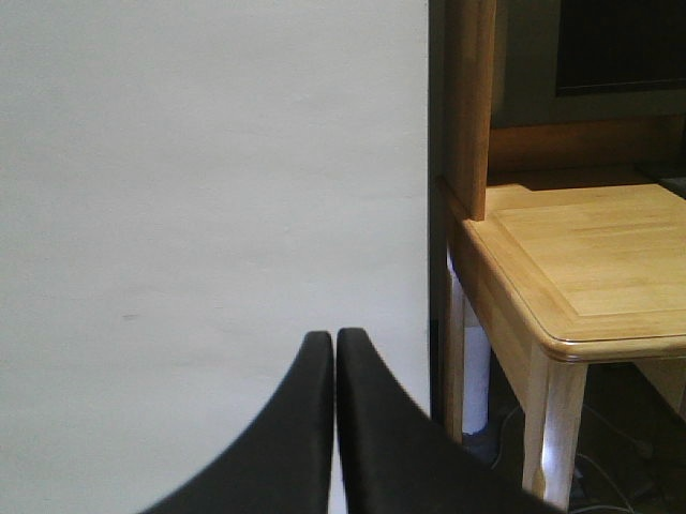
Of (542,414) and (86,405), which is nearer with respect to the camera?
(542,414)

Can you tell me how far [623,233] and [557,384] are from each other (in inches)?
10.74

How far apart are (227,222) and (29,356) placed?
0.398 metres

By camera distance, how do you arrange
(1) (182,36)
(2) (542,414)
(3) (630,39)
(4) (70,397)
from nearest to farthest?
1. (2) (542,414)
2. (1) (182,36)
3. (3) (630,39)
4. (4) (70,397)

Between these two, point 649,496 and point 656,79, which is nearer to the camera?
point 656,79

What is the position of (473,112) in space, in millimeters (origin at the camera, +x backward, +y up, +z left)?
(-731, 166, -193)

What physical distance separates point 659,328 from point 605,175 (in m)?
0.477

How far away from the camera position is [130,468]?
0.940m

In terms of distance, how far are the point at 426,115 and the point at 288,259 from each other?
0.285 meters

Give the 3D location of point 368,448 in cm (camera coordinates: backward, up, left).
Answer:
(-7.4, -2.9, -0.5)

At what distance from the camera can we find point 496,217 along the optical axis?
0.767 m

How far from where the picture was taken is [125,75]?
68.4 centimetres

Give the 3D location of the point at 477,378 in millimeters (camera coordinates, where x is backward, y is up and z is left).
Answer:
(-1130, -305, -306)

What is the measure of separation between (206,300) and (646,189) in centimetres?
70.0

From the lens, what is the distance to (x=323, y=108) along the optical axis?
2.314 ft

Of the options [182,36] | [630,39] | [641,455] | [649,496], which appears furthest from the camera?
[641,455]

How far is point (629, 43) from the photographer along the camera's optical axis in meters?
0.805

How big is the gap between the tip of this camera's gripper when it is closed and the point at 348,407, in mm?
29

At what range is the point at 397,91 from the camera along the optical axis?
0.695 m

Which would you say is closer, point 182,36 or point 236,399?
point 182,36

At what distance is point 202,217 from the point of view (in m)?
0.763

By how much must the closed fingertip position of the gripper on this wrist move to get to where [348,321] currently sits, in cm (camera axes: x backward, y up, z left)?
(-71.1, -10.7, -2.6)

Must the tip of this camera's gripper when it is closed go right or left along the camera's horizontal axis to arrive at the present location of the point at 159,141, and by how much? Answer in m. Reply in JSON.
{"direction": "left", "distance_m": 0.233}

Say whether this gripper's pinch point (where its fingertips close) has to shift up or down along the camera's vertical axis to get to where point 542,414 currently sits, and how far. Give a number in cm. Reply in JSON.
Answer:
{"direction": "down", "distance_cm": 15.3}

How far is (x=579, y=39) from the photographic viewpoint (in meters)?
0.801

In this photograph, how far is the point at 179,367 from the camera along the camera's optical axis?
85.9 centimetres

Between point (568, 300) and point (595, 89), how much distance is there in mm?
447
